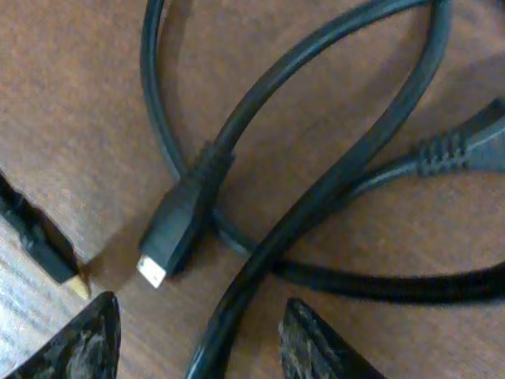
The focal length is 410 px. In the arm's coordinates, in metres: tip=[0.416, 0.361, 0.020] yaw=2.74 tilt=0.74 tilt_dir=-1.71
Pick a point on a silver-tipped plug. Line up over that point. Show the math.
Silver-tipped plug: at (169, 247)
Going straight down, the gripper lands at: (221, 316)
Gap right in the image ≈ -0.014 m
Gap up in the image ≈ 0.019 m
Image right, in the arm's axes = (cos(yaw), sin(yaw)) = (cos(2.74), sin(2.74)) = (-0.920, 0.391)
Image up, in the arm's axes = (-sin(yaw), cos(yaw)) = (-0.391, -0.920)
Move = gap right × image right + gap up × image up = -0.014 × (-0.920, 0.391) + 0.019 × (-0.391, -0.920) = (0.005, -0.023) m
Target = tip + move = (0.416, 0.361) + (0.005, -0.023) = (0.421, 0.338) m
Length of the move = √(0.005² + (-0.023)²) = 0.024 m
Lined up before the move (within 0.02 m)? 0.024 ≥ 0.02, so no
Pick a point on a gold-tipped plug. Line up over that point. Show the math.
Gold-tipped plug: at (49, 251)
Going straight down, the gripper lands at: (221, 316)
Gap right in the image ≈ -0.047 m
Gap up in the image ≈ 0.018 m
Image right, in the arm's axes = (cos(yaw), sin(yaw)) = (cos(2.74), sin(2.74)) = (-0.920, 0.391)
Image up, in the arm's axes = (-sin(yaw), cos(yaw)) = (-0.391, -0.920)
Move = gap right × image right + gap up × image up = -0.047 × (-0.920, 0.391) + 0.018 × (-0.391, -0.920) = (0.036, -0.035) m
Target = tip + move = (0.416, 0.361) + (0.036, -0.035) = (0.452, 0.326) m
Length of the move = √(0.036² + (-0.035)²) = 0.050 m
Lined up before the move (within 0.02 m)? 0.050 ≥ 0.02, so no
